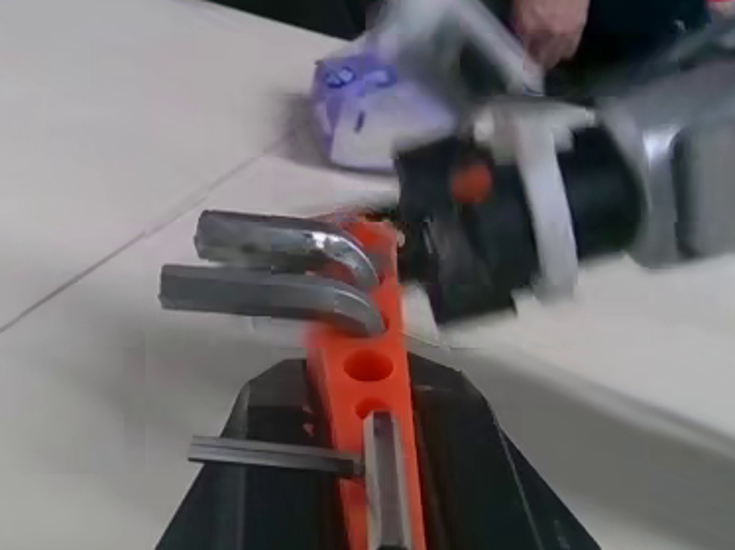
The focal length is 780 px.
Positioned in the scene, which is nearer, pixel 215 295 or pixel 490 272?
pixel 215 295

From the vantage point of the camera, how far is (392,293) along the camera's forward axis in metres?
0.083

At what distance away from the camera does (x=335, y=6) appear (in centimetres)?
77.9

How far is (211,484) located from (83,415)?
0.196 meters

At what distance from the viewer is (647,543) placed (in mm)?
254

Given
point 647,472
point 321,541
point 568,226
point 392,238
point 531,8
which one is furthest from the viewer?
point 531,8

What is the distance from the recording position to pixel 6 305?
0.928ft

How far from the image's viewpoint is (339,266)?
80mm

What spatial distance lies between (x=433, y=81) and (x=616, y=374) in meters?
0.154

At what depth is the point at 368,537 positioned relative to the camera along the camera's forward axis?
62 millimetres

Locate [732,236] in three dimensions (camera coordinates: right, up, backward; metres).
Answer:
(0.103, 0.010, -0.234)

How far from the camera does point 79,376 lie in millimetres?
259

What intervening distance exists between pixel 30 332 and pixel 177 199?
132mm

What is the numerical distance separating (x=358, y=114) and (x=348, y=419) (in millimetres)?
383

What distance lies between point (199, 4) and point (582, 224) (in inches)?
25.43

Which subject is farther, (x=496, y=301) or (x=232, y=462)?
(x=496, y=301)

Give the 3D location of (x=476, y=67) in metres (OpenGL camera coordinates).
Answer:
(0.034, 0.065, -0.254)

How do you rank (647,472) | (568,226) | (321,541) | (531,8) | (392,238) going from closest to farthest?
(321,541) → (392,238) → (568,226) → (647,472) → (531,8)

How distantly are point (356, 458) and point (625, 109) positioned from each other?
18.8 cm

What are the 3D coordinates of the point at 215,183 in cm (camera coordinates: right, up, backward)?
(-8.1, 4.8, -41.1)

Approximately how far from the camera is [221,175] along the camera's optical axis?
420 millimetres

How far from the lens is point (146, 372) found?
0.269 metres

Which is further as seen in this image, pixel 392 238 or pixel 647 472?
pixel 647 472
